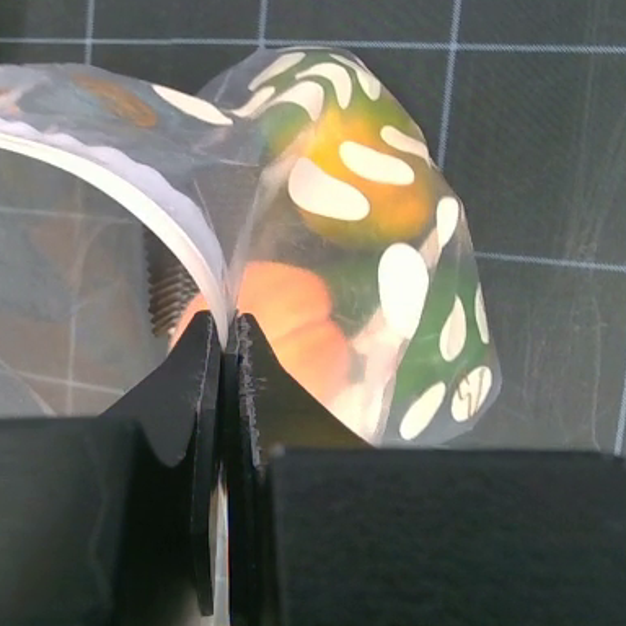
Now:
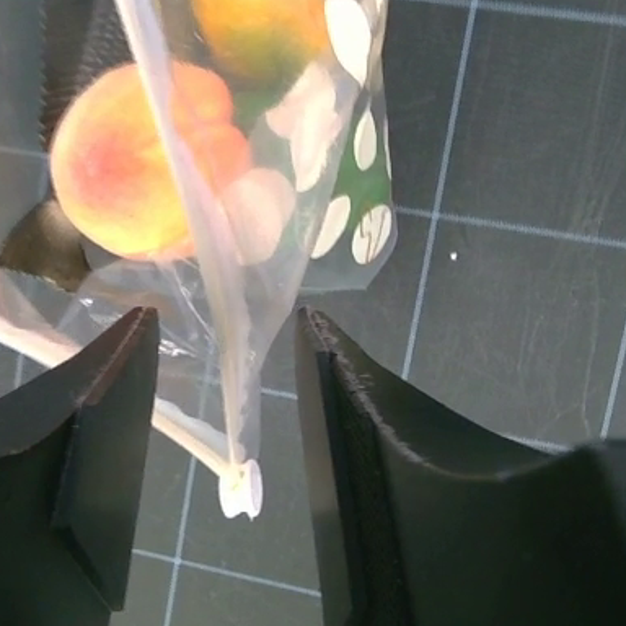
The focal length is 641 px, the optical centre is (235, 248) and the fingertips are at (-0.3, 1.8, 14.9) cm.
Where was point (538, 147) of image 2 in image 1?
[527, 179]
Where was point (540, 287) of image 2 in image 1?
[539, 314]
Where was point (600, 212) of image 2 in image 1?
[595, 238]
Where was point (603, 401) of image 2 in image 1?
[613, 424]
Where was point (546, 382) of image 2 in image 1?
[553, 406]
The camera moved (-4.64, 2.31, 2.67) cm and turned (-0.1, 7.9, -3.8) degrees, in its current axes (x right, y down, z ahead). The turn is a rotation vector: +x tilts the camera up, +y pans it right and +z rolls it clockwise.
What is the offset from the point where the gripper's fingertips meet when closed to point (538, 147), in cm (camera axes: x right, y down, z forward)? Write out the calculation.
In image 1: (527, 179)
Lens distortion: small
Corrected for the turn = (527, 179) rotated by (0.1, -7.9, 3.8) degrees = (430, 197)
Disparity in x = 430 - 538 = -108 px
Pixels from centre = 430 - 235 = 195 px
Depth = (focal length · move right - pixels from centre · move ahead) / disparity = (641 · (-4.64) - 195 · 2.67) / (-108) = (-2974.24 - 520.65) / (-108) = -3494.89 / (-108) = 32.4 cm
Right of the camera ≈ 15.4 cm
Down from the camera ≈ -5.2 cm
Offset = (right, down, depth) - fingertips = (15.4, -5.2, 32.4) - (-0.3, 1.8, 14.9) = (15.7, -7.0, 17.5) cm
Between the fingers? no
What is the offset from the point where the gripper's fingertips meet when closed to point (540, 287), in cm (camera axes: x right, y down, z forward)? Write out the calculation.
In image 1: (539, 314)
Lens distortion: small
Corrected for the turn = (539, 314) rotated by (0.1, -7.9, 3.8) degrees = (432, 326)
Disparity in x = 432 - 540 = -108 px
Pixels from centre = 432 - 235 = 197 px
Depth = (focal length · move right - pixels from centre · move ahead) / disparity = (641 · (-4.64) - 197 · 2.67) / (-108) = (-2974.24 - 525.99) / (-108) = -3500.23 / (-108) = 32.4 cm
Right of the camera = (x - centre x) · depth / focal length = (540 - 235) · 32.4 / 641 = 15.4 cm
Down from the camera = (y - centre y) · depth / focal length = (287 - 248) · 32.4 / 641 = 2.0 cm
Offset = (right, down, depth) - fingertips = (15.4, 2.0, 32.4) - (-0.3, 1.8, 14.9) = (15.7, 0.2, 17.5) cm
Between the fingers? no
